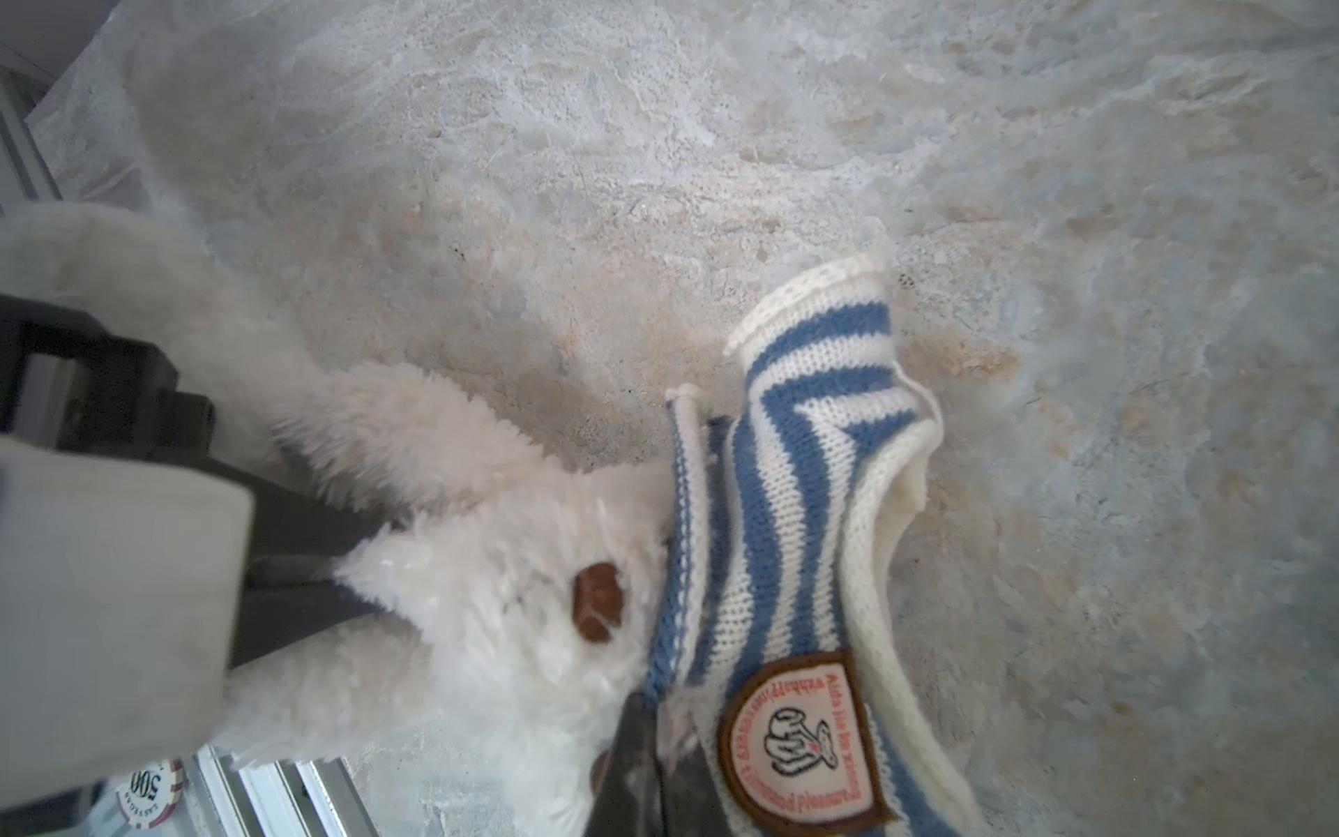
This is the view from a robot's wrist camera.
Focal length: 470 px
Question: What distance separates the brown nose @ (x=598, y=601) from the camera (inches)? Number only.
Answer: 3.9

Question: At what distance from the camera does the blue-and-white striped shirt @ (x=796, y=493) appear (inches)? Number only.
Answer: 4.3

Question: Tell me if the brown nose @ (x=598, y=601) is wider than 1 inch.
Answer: nope

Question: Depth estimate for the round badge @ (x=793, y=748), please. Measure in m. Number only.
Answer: 0.098

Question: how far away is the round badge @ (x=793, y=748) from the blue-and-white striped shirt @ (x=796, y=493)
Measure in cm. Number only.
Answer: 5.0

